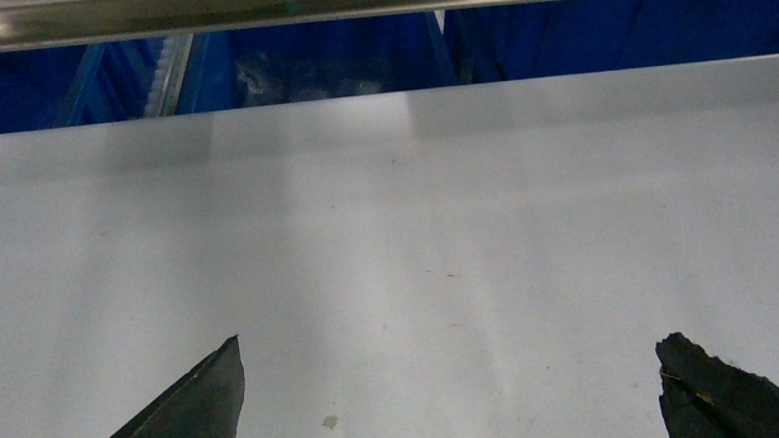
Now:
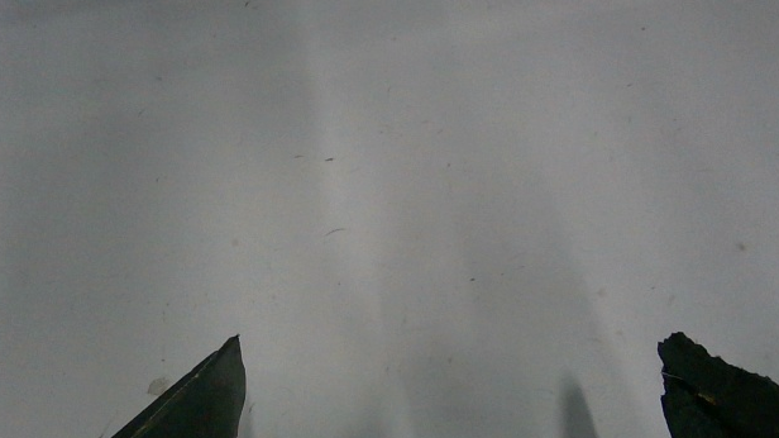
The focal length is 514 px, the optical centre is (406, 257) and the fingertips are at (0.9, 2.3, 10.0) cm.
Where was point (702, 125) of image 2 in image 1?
[704, 275]
